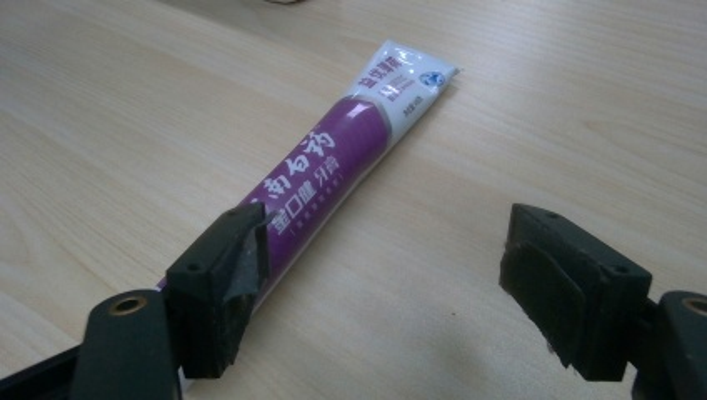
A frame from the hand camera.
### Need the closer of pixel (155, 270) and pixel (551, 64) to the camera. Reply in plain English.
Comparing how far pixel (155, 270) and pixel (551, 64) are from the camera, the nearer is pixel (155, 270).

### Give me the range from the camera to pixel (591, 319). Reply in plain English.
Along the camera's viewing axis, pixel (591, 319) is 6.5 centimetres out.

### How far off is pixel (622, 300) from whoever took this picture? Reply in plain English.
Relative to the camera, pixel (622, 300) sits at a depth of 6.2 centimetres.

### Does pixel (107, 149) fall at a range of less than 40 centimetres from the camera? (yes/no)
yes

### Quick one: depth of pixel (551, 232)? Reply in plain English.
The camera is separated from pixel (551, 232) by 7.5 centimetres.

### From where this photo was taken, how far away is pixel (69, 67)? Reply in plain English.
The camera sees pixel (69, 67) at a depth of 21.9 centimetres.

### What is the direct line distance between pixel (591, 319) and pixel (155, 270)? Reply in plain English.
The 3D distance between pixel (591, 319) and pixel (155, 270) comes to 14.7 centimetres.

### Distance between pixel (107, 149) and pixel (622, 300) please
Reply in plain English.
The distance from pixel (107, 149) to pixel (622, 300) is 21.3 centimetres.

